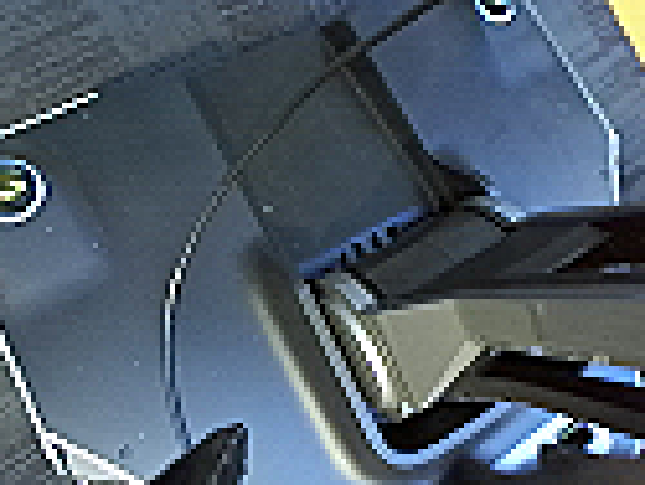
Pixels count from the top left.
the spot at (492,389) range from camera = 0.262 metres
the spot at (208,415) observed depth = 0.363 metres
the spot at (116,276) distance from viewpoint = 0.373 metres
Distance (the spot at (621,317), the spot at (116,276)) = 0.344 metres
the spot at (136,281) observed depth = 0.376 metres
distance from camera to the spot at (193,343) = 0.374 metres
